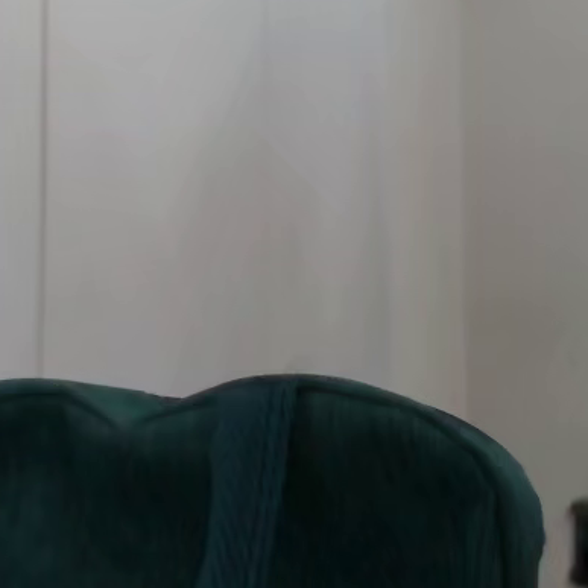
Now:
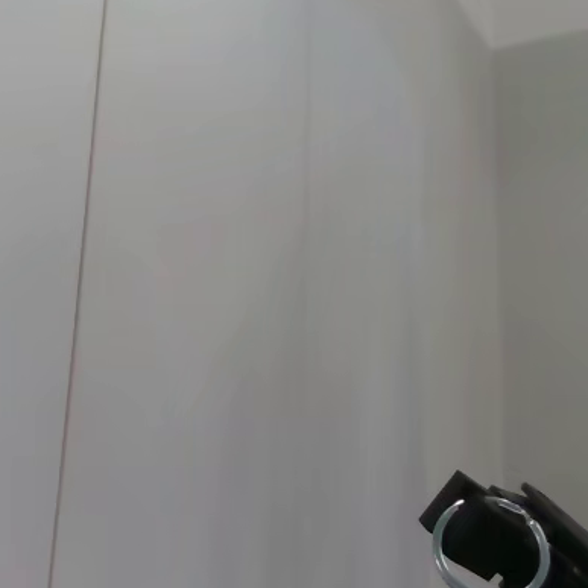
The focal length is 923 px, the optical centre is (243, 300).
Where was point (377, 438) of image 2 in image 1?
[342, 253]
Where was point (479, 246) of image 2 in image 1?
[438, 59]
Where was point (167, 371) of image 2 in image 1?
[136, 192]
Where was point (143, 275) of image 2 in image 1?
[104, 96]
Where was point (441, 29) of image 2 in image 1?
out of view
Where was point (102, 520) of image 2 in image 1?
[84, 334]
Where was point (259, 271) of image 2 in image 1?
[219, 90]
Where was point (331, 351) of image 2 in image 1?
[295, 169]
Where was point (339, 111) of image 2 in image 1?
out of view
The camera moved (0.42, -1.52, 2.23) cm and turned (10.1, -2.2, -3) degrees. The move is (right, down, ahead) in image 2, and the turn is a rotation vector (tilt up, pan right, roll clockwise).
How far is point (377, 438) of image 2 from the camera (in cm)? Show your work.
In image 1: (342, 253)
Lens distortion: small
Corrected for the turn = (342, 253) rotated by (-10.1, 2.2, 3) degrees = (377, 423)
Shift in y = 423 - 438 = -15 px
Pixels from centre = 423 - 300 = 123 px
Depth = (focal length · move down - pixels from centre · move ahead) / shift = (923 · (-1.52) - 123 · 2.23) / (-15) = (-1402.96 - 274.29) / (-15) = -1677.25 / (-15) = 111.8 cm
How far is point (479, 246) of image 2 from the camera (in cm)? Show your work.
In image 1: (438, 59)
Lens distortion: small
Corrected for the turn = (438, 59) rotated by (-10.1, 2.2, 3) degrees = (477, 237)
Shift in y = 237 - 246 = -9 px, too small to triangulate
Estimated depth ≈ 161.2 cm
